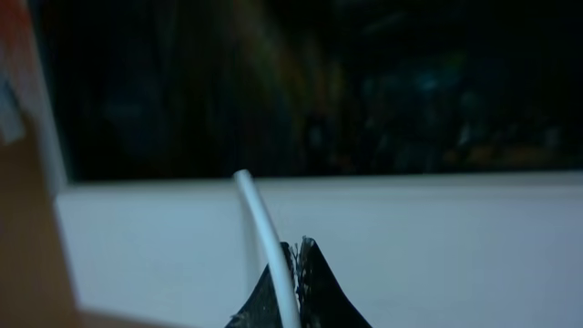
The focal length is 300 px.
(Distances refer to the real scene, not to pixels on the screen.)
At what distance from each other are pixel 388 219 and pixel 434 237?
8.3 cm

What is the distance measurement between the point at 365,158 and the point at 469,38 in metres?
0.279

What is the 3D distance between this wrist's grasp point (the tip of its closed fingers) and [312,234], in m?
0.520

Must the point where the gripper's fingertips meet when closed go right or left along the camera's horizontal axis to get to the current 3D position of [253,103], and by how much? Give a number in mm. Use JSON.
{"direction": "left", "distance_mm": 79}

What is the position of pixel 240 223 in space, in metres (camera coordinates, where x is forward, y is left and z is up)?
(0.658, 0.106, -0.135)

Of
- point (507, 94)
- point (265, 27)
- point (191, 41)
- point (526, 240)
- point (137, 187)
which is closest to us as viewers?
point (526, 240)

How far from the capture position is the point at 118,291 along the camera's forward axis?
838 millimetres

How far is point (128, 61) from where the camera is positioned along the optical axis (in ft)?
2.509

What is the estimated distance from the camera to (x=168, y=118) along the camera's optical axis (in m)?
0.751

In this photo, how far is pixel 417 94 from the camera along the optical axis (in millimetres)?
558

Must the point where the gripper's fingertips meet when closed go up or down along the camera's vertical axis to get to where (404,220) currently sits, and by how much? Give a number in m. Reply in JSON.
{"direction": "down", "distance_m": 0.069}

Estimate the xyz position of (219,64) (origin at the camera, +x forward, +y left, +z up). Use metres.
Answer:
(0.680, 0.159, 0.227)

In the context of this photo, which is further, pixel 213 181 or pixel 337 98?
pixel 213 181

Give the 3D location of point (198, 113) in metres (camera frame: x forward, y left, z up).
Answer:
(0.719, 0.221, 0.120)

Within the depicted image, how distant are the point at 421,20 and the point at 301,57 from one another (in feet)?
0.765

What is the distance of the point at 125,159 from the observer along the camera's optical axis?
821mm

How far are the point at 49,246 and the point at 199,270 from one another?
49.6 cm

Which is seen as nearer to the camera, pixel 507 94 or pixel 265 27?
pixel 507 94

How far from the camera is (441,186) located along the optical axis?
0.516 m

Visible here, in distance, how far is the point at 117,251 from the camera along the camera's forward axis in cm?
81.3

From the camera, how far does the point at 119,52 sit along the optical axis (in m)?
0.770

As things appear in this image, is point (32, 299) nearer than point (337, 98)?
No

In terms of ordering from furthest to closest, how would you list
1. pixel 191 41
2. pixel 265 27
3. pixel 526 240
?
1. pixel 191 41
2. pixel 265 27
3. pixel 526 240

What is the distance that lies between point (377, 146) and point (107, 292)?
33.98 inches

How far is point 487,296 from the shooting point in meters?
0.503

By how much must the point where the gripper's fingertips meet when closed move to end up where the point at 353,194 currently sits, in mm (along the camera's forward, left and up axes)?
(466, -123, -25)

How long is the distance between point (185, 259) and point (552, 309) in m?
0.729
